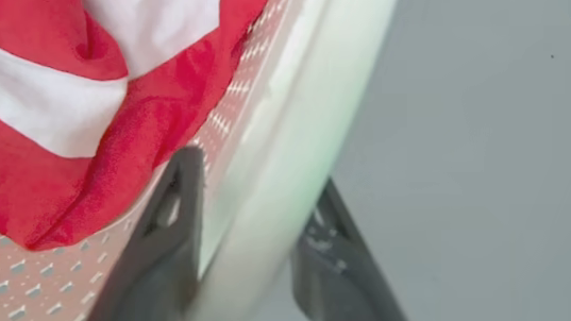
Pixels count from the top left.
The distance between the lens and the spot at pixel (13, 77) is 182 millimetres.
The range from the camera to the spot at pixel (400, 31) is 368 millimetres.
The camera's distance to the spot at pixel (52, 188) comes out to 199 millimetres.
Taking depth into account, the spot at pixel (35, 175) and the spot at pixel (52, 188) are 8 millimetres apart.
The picture puts the spot at pixel (509, 10) at a depth of 377 millimetres.
The z-distance from the camera to the spot at pixel (465, 280) is 384 millimetres.
Between the spot at pixel (35, 175) and the spot at pixel (567, 166), the one lying at greater depth is the spot at pixel (567, 166).
